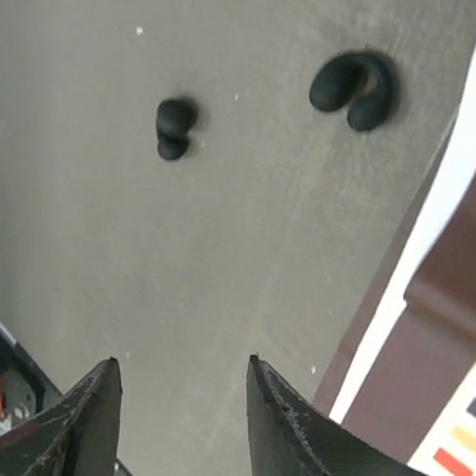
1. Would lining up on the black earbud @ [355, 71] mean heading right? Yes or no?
yes
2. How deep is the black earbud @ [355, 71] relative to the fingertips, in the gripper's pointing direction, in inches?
approx. 4 inches
